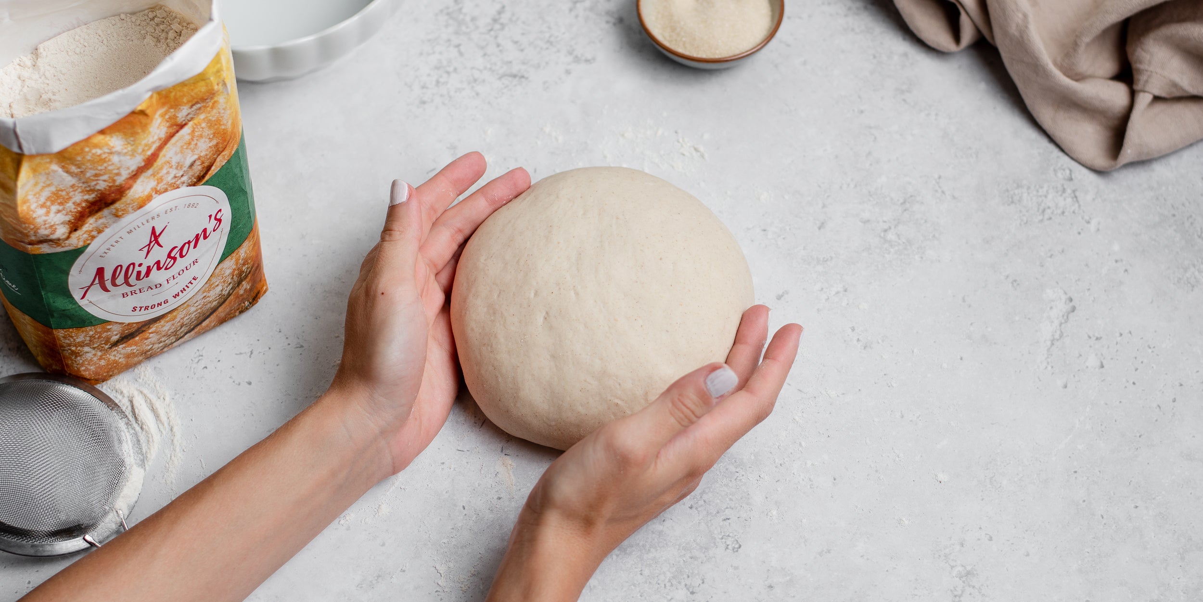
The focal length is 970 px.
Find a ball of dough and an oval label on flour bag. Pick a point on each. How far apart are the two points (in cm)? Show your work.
Ball of dough: at (593, 300), depth: about 49.9 cm
Oval label on flour bag: at (153, 255), depth: about 46.6 cm
Offset in the image plane: about 21.2 cm
Depth offset = 49.9 - 46.6 = 3.3 cm
Straight-line distance = sqrt(offset in the image plane^2 + depth offset^2) = sqrt(21.2^2 + 3.3^2) = 21.5 cm
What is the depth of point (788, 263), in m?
0.609
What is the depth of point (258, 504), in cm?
47.7
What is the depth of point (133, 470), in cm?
52.3
